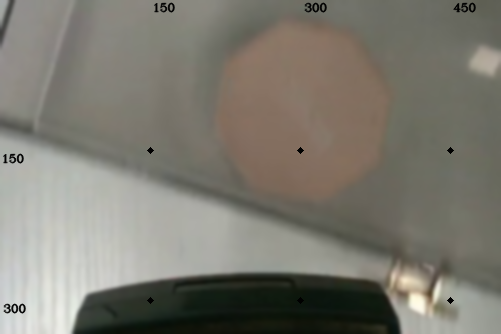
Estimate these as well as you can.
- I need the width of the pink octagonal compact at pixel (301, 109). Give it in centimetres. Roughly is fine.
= 7
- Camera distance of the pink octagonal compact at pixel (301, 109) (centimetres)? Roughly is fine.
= 27
